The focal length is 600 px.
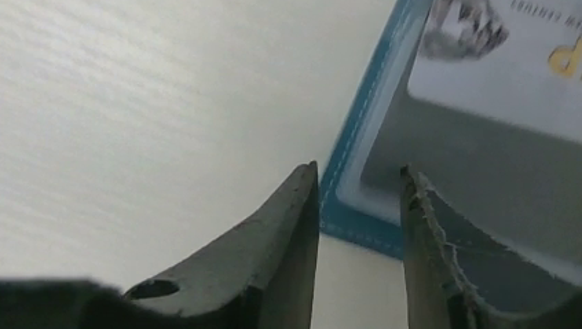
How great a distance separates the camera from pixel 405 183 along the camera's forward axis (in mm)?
141

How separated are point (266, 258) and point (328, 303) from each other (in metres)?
0.10

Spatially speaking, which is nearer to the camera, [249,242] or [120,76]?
[249,242]

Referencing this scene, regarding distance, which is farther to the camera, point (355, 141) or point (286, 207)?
point (355, 141)

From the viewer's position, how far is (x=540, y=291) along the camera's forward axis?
7.1cm

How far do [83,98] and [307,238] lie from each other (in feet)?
0.26

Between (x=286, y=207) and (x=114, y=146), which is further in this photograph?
(x=114, y=146)

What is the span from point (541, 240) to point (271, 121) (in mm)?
85

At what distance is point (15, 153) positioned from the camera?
0.17 meters

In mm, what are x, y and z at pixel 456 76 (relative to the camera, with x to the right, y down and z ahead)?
(44, -23, 154)

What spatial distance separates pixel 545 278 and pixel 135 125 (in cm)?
12.0

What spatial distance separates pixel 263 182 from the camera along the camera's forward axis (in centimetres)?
17.2

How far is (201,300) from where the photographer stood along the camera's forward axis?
0.07m

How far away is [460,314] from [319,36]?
4.38 inches

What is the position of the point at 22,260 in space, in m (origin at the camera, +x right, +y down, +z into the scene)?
(-0.073, 0.026, 0.176)

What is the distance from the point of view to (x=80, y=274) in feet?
0.58

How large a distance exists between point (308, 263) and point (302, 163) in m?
0.06

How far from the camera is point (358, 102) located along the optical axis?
6.47 inches

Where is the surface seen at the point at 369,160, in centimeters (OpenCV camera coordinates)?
(2.2, -0.1, 16.1)

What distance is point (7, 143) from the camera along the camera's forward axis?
0.17 m

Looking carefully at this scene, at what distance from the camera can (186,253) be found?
0.583 ft
